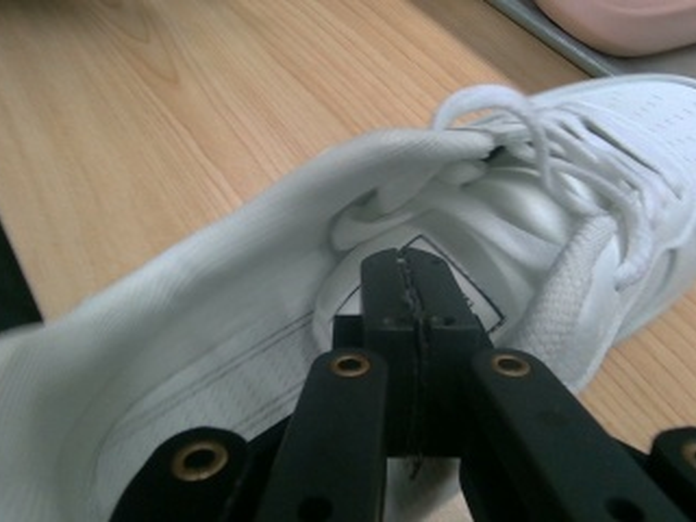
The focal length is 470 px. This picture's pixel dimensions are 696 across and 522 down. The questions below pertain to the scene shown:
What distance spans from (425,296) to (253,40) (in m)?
0.24

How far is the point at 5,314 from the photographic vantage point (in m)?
0.26

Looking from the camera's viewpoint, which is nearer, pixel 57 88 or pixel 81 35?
pixel 57 88

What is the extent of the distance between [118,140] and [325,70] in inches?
4.46

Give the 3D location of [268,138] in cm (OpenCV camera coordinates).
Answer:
(-3.9, -6.1, 23.4)

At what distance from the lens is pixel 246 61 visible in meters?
0.26

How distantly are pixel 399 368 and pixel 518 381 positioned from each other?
2.0 centimetres

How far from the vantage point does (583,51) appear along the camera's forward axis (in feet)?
0.89

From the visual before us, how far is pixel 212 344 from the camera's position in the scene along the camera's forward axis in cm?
15.8

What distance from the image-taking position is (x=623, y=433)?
0.554 ft

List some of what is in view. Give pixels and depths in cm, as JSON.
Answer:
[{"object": "sneaker", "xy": [573, 172], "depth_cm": 14.0}]

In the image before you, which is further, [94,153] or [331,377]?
[94,153]

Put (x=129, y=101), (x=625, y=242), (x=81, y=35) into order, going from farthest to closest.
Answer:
1. (x=81, y=35)
2. (x=129, y=101)
3. (x=625, y=242)

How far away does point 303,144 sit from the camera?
0.23m

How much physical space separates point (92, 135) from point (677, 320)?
0.907 feet

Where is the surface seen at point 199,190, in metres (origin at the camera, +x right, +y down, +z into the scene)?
(-0.067, -0.032, 0.216)

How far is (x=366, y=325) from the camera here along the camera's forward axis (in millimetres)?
82

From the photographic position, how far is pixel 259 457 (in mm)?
60
